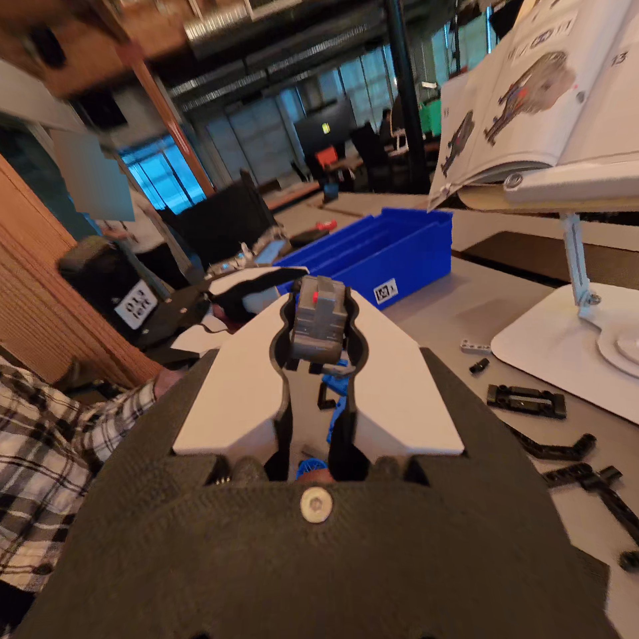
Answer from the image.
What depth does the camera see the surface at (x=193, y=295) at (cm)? 26.2
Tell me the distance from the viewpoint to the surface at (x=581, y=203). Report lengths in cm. 19.0
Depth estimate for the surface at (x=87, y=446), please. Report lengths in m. 0.309
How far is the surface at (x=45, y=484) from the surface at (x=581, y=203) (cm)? 50.3
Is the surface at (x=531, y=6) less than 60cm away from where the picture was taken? yes
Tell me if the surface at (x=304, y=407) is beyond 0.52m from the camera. no
